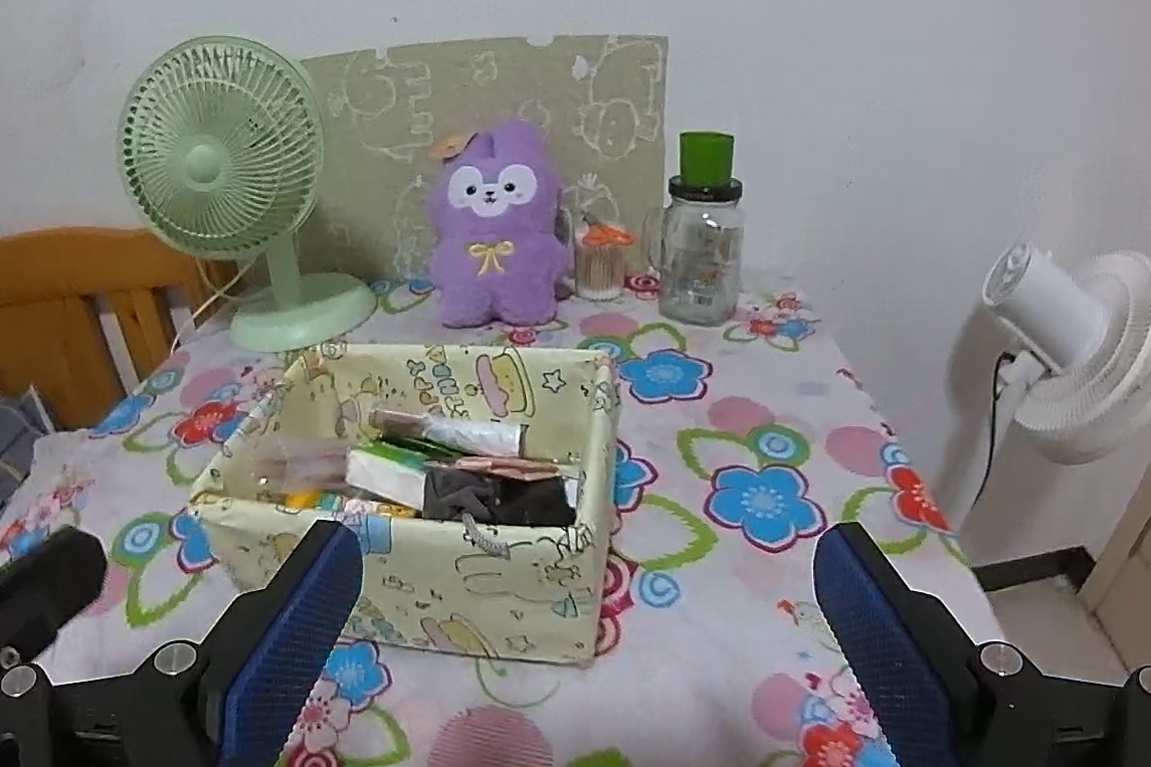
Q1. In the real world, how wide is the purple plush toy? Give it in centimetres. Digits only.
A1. 12.3

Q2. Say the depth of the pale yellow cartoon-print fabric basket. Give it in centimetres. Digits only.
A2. 25.1

